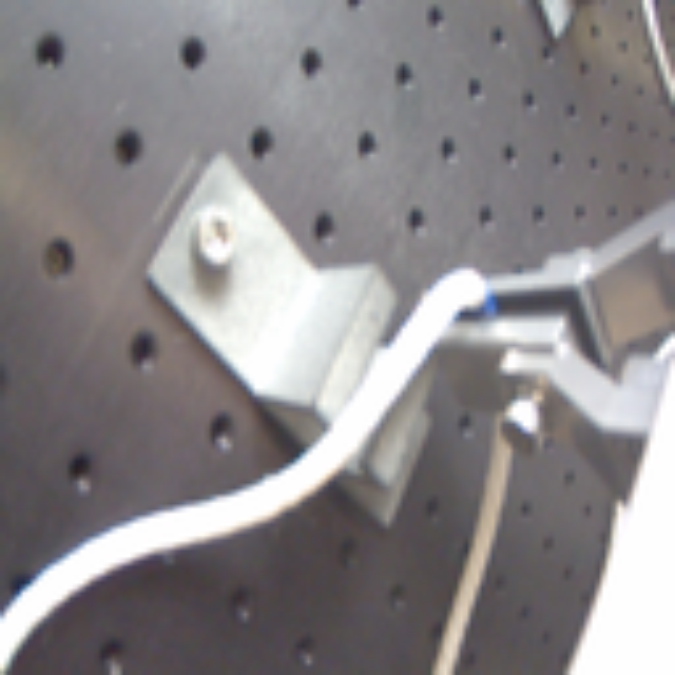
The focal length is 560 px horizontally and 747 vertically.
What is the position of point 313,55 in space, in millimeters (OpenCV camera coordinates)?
(-8, -60, 148)

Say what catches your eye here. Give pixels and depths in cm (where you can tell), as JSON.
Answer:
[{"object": "fixture", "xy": [250, 266], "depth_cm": 13.2}, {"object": "cable", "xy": [245, 508]}]

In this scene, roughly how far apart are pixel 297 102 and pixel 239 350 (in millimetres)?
52

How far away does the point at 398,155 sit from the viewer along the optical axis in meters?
0.16

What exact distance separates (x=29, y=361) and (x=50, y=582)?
0.04 m

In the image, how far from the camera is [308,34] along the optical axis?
0.14 m

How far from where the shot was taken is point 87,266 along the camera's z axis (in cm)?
11.1

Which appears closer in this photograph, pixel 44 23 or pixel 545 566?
pixel 44 23

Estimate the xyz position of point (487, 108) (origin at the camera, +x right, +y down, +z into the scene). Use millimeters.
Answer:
(53, -64, 190)

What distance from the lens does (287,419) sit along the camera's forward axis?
13.8cm

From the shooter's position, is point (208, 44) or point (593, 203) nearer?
point (208, 44)

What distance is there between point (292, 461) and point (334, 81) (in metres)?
0.08

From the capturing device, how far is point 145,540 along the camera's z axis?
10.7 centimetres

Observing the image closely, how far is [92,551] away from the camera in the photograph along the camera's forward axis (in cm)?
10.4

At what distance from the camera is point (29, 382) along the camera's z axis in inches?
4.09

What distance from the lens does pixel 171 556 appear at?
0.409 ft

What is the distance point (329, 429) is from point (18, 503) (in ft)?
0.23

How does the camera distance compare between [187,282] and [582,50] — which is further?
[582,50]
